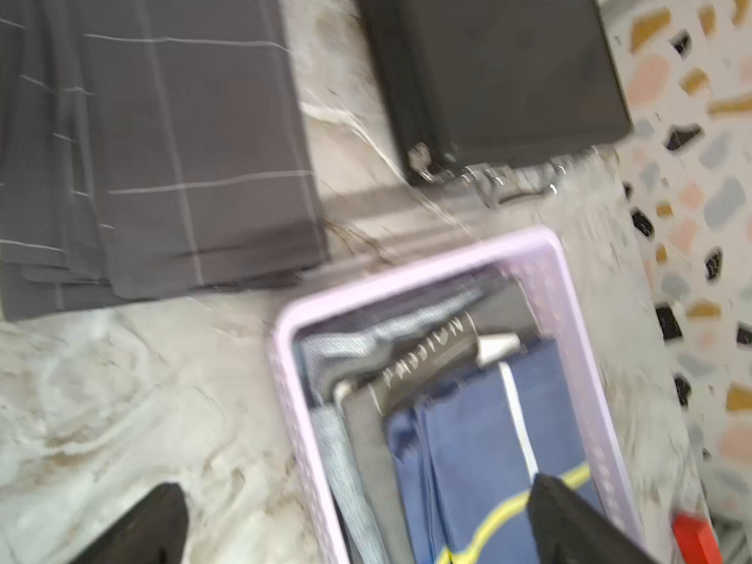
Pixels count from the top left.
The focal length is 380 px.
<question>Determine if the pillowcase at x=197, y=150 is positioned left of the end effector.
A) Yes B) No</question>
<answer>A) Yes</answer>
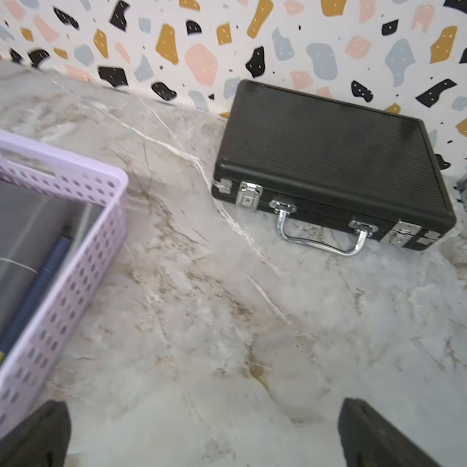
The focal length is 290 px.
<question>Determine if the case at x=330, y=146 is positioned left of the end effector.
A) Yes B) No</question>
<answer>B) No</answer>
